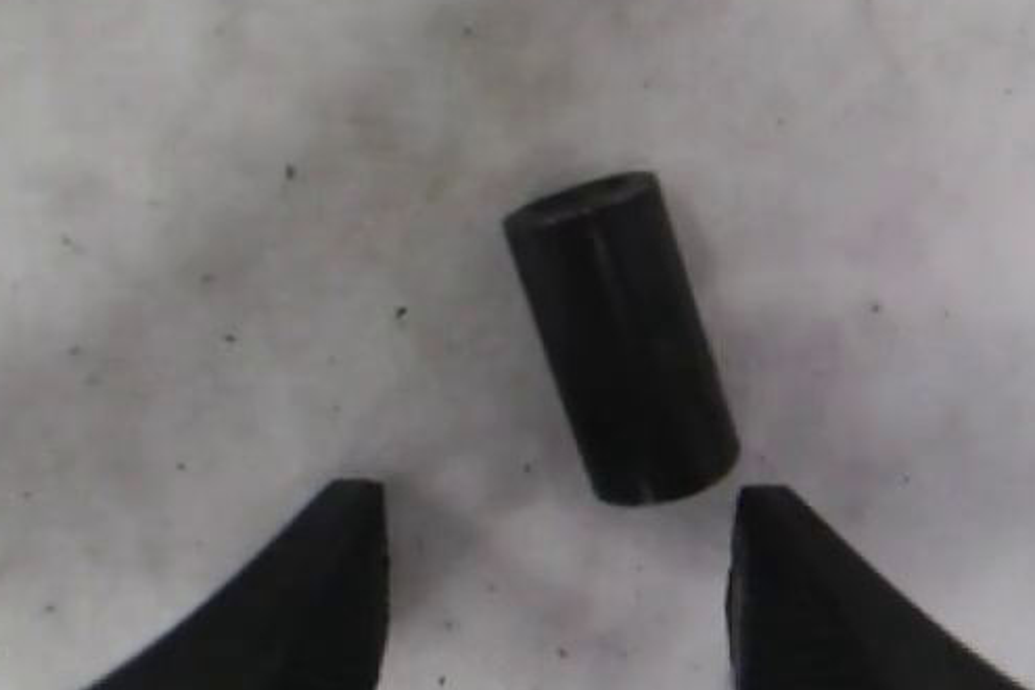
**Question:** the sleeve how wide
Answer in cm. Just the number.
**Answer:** 1.8

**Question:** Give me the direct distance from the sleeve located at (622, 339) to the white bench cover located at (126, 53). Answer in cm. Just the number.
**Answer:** 6.1

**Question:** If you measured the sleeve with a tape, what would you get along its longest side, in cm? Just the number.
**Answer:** 3.6

